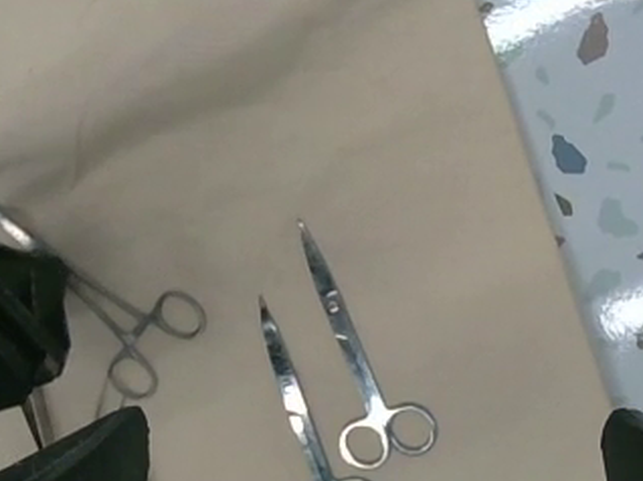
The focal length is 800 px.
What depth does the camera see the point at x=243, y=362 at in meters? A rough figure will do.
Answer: Approx. 0.43 metres
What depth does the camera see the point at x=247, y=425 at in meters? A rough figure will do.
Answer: Approx. 0.43 metres
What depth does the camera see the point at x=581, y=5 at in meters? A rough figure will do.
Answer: Approx. 0.37 metres
